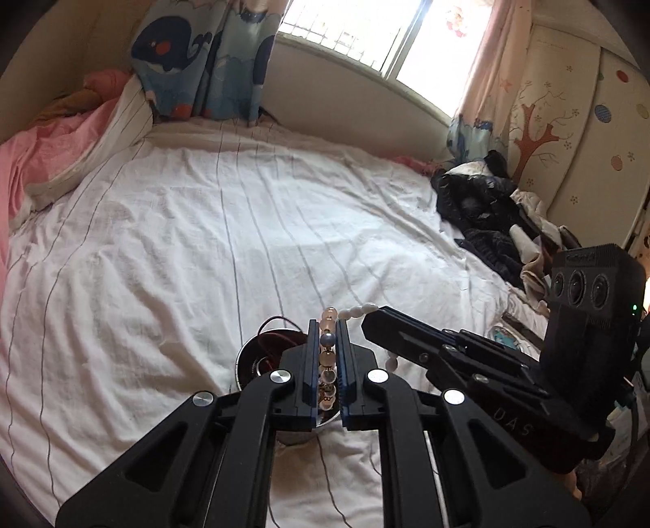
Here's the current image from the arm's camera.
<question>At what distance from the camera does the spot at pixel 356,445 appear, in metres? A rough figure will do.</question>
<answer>0.19 m</answer>
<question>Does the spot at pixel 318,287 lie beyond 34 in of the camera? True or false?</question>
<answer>false</answer>
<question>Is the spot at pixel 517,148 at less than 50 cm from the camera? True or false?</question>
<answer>false</answer>
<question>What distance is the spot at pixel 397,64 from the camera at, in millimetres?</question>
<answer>967 mm</answer>
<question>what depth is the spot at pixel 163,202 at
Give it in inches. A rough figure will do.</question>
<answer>14 in</answer>
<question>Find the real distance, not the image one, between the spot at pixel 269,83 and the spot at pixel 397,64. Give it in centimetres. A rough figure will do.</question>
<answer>71 cm</answer>
